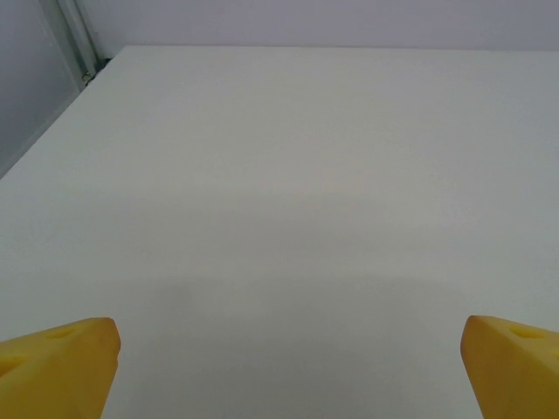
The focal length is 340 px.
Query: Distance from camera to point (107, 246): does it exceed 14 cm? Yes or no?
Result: Yes.
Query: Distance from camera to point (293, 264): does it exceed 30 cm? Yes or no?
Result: No.
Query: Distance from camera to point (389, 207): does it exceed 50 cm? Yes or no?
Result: No.
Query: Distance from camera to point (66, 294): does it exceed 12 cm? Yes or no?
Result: Yes.
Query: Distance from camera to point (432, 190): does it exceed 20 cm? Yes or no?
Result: Yes.
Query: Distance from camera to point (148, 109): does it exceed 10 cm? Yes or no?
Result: Yes.
